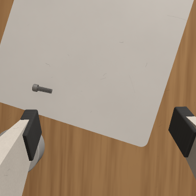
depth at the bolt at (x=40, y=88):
22 cm
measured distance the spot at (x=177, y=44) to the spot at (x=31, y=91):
19 cm
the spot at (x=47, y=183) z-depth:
23 cm
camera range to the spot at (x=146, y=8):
23 cm
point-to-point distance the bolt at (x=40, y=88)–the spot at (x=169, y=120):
17 cm
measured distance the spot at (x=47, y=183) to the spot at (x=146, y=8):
26 cm
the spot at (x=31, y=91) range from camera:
23 cm
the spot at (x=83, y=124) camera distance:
23 cm
